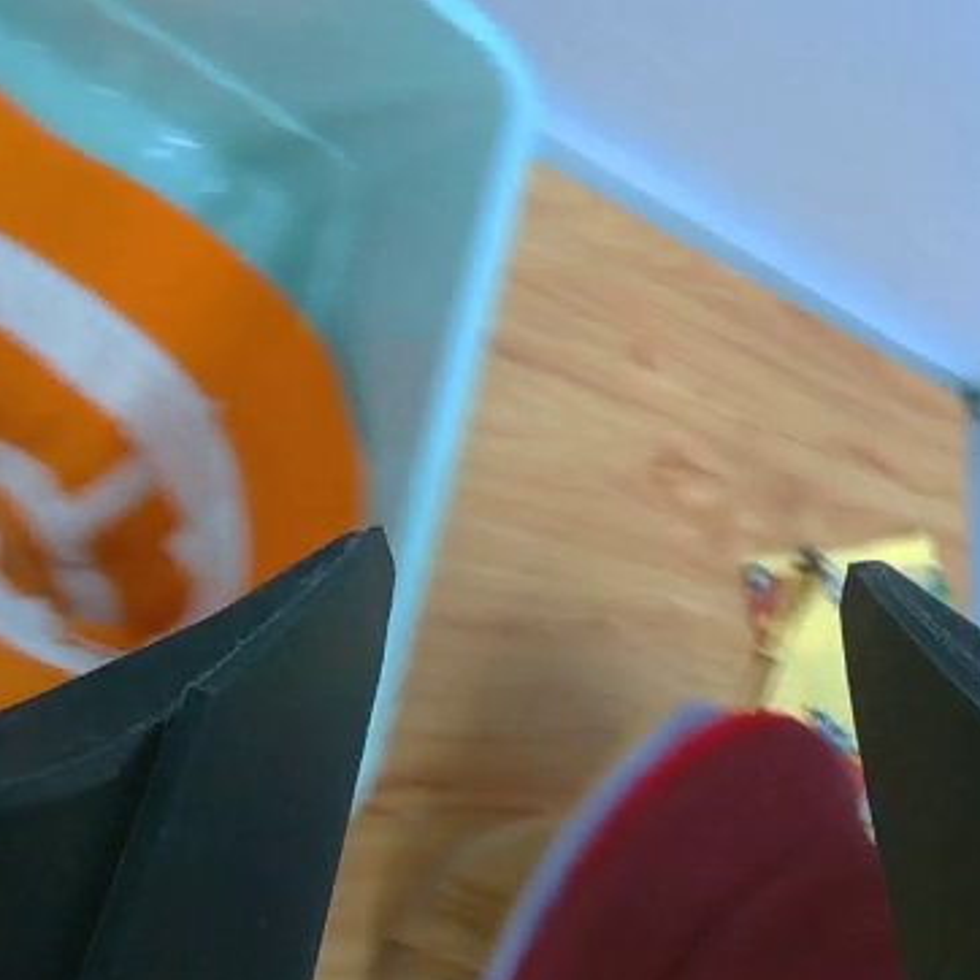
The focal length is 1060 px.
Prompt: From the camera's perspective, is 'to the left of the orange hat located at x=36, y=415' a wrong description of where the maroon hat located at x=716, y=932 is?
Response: yes

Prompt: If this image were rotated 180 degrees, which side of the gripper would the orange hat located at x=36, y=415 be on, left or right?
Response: right

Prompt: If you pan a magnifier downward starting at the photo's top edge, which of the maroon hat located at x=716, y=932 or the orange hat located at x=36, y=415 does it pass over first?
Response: the orange hat

